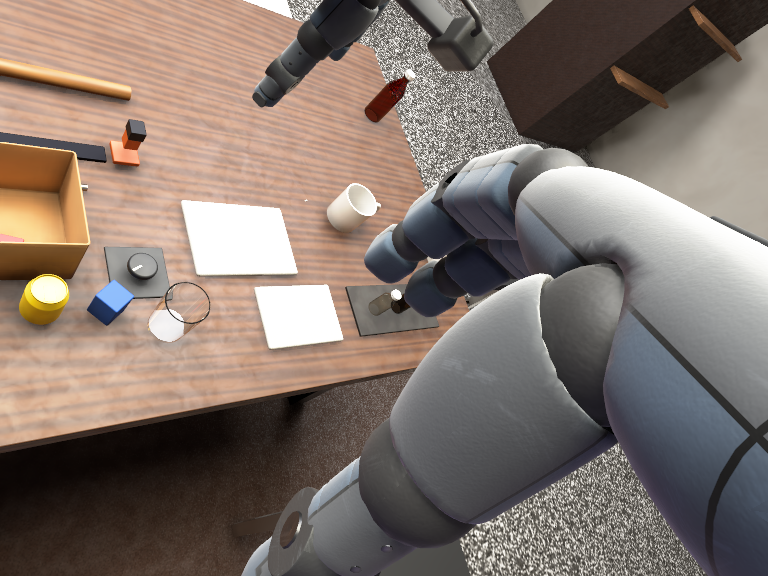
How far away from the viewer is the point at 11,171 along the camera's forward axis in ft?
2.62

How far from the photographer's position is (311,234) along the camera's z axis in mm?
1205

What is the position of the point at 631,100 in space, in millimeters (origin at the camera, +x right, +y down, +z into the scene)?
(1884, -1427, 4041)

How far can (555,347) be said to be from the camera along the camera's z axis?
70 mm

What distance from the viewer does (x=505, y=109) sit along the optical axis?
13.315 feet

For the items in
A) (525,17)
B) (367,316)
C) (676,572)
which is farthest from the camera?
(525,17)

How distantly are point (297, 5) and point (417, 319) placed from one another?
7.671 feet

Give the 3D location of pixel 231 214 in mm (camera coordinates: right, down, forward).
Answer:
(-308, -149, 1073)

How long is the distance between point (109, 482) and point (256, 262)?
32.44 inches

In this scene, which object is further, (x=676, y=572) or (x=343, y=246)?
(x=676, y=572)

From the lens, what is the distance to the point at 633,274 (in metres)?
0.07

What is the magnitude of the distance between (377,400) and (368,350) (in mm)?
983

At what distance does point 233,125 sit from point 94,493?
39.85 inches

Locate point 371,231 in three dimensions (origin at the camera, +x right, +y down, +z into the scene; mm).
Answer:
(-31, -142, 1338)

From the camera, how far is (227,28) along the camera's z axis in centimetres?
131.3

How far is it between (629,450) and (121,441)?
5.432 ft

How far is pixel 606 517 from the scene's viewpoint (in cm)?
273.7

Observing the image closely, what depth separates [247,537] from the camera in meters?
1.58

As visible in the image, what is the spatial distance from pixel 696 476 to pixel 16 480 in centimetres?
161.8

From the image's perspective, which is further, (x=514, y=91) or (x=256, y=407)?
(x=514, y=91)

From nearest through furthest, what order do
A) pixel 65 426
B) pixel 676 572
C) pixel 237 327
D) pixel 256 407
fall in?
pixel 65 426 < pixel 237 327 < pixel 256 407 < pixel 676 572

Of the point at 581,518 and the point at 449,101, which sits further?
the point at 449,101

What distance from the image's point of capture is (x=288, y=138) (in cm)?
128.8
